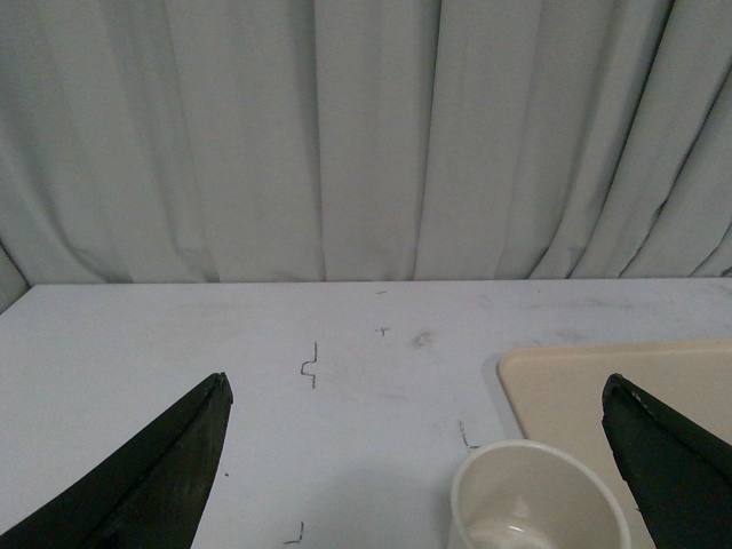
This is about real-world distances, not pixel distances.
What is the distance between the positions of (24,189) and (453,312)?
0.522 m

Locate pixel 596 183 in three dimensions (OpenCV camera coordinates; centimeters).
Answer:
(27.1, -11.5, 53.3)

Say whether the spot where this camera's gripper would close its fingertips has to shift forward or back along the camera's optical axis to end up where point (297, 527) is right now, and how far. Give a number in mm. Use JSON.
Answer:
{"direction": "forward", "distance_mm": 227}

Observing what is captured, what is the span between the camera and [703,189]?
53.3 cm

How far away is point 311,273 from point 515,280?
27.8 cm

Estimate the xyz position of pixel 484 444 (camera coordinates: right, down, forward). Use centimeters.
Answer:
(10.3, 14.1, 39.4)

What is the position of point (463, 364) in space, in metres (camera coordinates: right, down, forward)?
(0.103, 0.087, 0.481)

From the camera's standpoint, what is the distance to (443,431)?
40.4cm

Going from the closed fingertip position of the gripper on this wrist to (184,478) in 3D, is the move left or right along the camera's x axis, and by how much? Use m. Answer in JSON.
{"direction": "left", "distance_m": 0.041}

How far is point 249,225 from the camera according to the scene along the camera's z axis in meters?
0.557

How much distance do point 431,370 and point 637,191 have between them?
0.326 m

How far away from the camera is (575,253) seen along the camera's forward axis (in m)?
0.600

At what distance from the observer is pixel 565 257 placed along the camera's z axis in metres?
0.602

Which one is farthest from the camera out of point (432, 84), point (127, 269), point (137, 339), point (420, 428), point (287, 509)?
point (127, 269)

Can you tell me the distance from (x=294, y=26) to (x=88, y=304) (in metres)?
0.421

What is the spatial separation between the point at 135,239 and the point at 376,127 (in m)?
0.327

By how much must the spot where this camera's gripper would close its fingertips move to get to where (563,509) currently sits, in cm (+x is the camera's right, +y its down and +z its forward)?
(12.4, 13.3, 20.4)

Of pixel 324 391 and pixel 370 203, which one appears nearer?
pixel 324 391

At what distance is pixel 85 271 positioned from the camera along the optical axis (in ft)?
1.986

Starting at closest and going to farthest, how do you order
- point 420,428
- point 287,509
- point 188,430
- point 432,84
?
point 188,430
point 287,509
point 420,428
point 432,84

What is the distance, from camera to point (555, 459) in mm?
289

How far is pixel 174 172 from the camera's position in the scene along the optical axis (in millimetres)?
518

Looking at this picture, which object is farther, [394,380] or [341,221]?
[341,221]

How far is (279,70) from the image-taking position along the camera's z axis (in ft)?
1.493

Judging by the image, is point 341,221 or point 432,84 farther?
point 341,221

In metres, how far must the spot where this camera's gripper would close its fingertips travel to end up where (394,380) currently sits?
0.369

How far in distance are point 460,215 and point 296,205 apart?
19.7 centimetres
